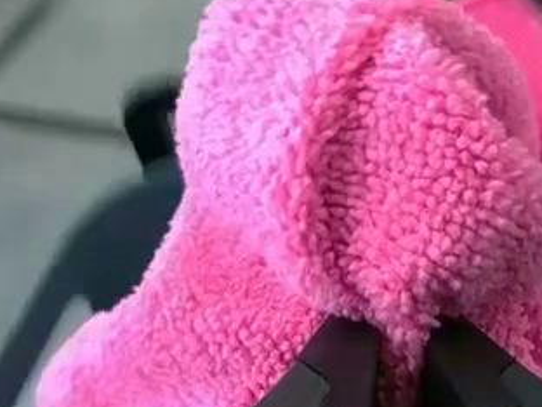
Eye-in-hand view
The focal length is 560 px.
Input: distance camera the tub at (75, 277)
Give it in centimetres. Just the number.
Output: 25.2
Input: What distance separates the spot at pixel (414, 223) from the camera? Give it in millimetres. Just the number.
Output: 83
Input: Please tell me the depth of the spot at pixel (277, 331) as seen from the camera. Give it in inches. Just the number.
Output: 3.8
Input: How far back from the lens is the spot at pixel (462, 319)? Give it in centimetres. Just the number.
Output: 8.5
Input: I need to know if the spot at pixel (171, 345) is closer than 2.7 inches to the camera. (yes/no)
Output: No
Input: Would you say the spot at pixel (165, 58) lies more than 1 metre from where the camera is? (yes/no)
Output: Yes
